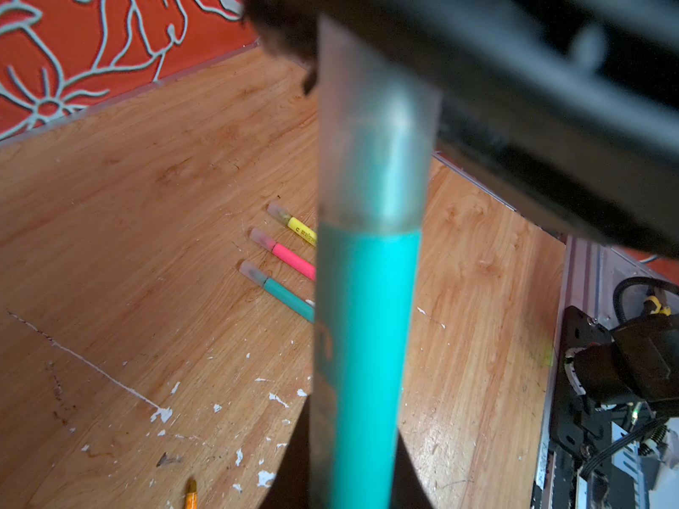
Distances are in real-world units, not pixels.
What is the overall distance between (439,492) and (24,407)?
378mm

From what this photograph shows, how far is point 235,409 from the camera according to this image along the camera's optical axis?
279 mm

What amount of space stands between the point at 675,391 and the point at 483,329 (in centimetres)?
17.1

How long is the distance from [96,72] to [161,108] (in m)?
0.093

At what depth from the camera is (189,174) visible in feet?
1.285

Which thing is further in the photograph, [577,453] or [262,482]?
[577,453]

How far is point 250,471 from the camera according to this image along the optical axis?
0.853 ft

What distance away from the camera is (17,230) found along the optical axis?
0.998 ft

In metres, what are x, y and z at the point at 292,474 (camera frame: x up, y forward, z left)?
(-0.048, 0.069, 0.011)

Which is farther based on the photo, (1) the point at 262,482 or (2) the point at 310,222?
(2) the point at 310,222

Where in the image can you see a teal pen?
(361, 330)

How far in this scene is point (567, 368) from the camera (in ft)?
1.253

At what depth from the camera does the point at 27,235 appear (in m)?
0.305

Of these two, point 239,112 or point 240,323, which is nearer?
point 240,323

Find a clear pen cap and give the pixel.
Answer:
(375,145)

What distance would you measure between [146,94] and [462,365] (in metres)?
0.591

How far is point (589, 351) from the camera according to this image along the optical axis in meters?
0.365

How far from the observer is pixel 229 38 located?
1.835 feet

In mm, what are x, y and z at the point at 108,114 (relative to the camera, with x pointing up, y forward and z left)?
(190, 406, 334)
